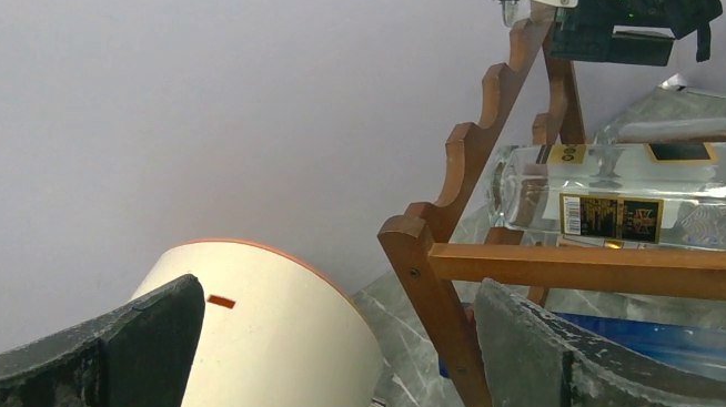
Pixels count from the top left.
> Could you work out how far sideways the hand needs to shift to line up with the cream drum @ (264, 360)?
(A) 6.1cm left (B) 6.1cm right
(A) 6.1cm left
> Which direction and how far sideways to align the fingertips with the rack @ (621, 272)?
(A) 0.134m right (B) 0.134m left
(A) 0.134m right
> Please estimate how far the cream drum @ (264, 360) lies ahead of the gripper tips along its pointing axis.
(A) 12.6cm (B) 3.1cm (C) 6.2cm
(C) 6.2cm
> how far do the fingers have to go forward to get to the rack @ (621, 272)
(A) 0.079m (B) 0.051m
(B) 0.051m
